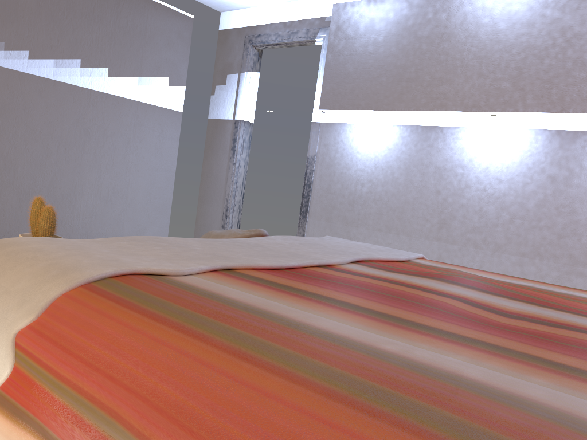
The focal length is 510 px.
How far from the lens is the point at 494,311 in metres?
1.31

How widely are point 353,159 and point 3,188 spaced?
2.67 meters

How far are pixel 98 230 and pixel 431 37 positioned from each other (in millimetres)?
3100

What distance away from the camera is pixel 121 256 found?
1264mm

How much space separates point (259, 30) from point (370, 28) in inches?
54.7

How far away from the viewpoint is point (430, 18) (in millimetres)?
3503

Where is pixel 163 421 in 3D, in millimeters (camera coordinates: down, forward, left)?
(274, 690, 176)

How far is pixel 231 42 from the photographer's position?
5.02 m

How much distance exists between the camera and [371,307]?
1.11 m

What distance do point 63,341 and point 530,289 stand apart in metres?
1.51

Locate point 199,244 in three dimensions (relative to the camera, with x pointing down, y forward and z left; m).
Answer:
(0.08, 1.64, 0.30)

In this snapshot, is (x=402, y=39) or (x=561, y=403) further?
(x=402, y=39)

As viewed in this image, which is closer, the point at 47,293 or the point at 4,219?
the point at 47,293

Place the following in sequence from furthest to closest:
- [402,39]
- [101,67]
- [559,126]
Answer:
[101,67] > [402,39] > [559,126]

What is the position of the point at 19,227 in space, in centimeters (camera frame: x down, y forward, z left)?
(5, 388, 209)

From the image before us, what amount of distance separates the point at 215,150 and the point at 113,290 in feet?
13.8

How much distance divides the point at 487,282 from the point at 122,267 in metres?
1.15

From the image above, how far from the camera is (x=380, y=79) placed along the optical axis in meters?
3.73

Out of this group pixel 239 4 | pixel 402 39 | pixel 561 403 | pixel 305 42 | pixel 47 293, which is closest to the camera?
pixel 561 403

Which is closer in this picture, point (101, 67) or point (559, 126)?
point (559, 126)

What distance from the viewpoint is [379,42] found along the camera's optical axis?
3743 millimetres

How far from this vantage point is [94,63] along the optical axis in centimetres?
416

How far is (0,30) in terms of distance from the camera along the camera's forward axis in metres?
3.59
